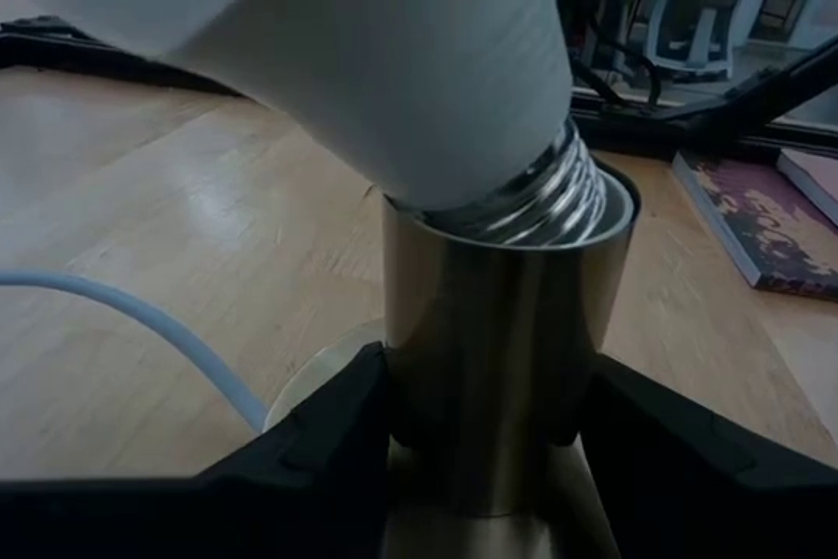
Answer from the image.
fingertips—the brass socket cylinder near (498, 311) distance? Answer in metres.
Roughly 0.04 m.
